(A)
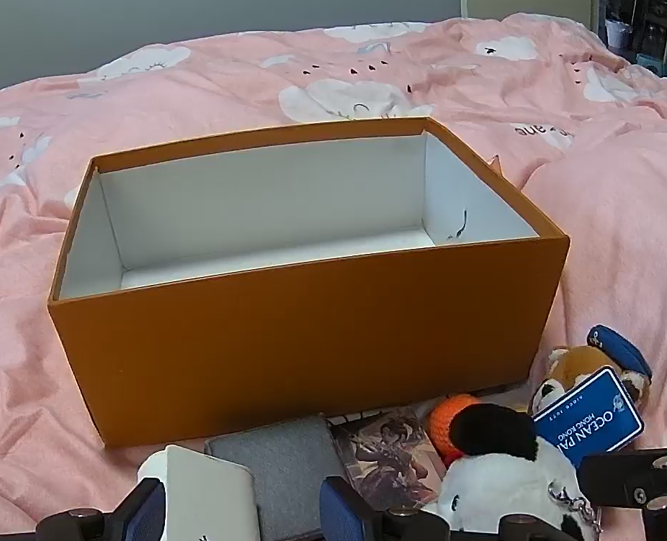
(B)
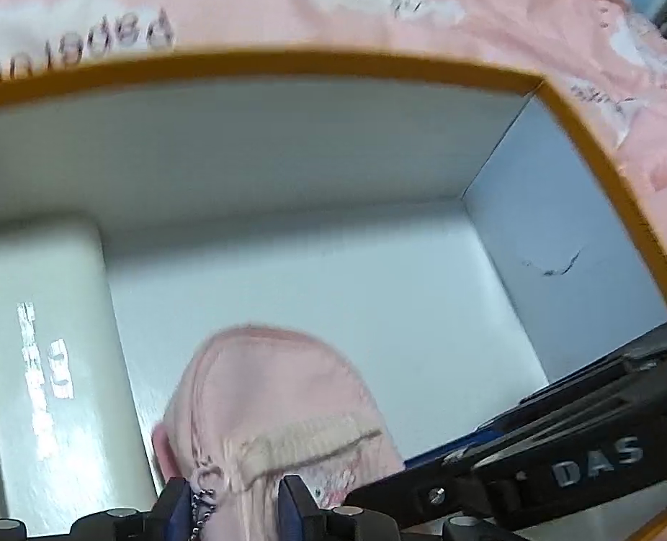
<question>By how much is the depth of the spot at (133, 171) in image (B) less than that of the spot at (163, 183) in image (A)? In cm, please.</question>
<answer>20.1</answer>
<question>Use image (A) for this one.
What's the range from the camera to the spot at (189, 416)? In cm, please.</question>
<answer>30.2</answer>
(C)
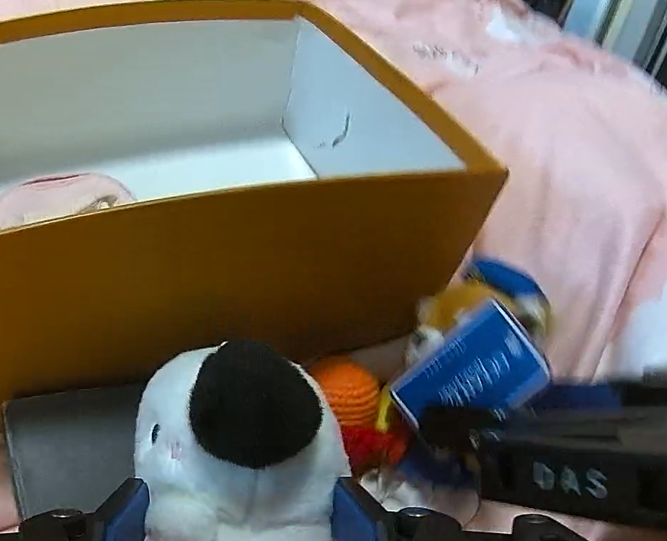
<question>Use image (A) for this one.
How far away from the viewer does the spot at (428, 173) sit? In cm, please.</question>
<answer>48.9</answer>
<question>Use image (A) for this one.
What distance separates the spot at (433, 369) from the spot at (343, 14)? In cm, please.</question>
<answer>204.3</answer>
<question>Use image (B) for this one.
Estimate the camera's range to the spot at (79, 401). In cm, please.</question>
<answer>18.8</answer>
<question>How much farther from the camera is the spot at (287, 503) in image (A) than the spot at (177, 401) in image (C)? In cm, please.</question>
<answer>12.0</answer>
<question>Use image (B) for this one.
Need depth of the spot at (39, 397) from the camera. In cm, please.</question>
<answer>18.2</answer>
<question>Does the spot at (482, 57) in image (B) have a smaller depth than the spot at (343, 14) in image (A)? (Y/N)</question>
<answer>Y</answer>
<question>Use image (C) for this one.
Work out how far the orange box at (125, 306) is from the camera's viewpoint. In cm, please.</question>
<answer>18.9</answer>
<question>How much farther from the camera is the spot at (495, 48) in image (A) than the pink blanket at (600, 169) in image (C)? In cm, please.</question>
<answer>83.3</answer>
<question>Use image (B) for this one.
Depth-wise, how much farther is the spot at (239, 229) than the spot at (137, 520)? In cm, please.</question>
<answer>19.7</answer>
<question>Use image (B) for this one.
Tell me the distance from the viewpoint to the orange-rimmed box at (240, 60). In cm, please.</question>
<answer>20.6</answer>
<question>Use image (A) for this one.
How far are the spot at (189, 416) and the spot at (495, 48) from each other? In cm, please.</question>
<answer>112.8</answer>
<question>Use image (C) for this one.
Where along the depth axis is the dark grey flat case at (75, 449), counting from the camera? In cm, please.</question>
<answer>18.0</answer>
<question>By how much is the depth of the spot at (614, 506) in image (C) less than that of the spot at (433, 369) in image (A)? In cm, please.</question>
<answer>22.0</answer>
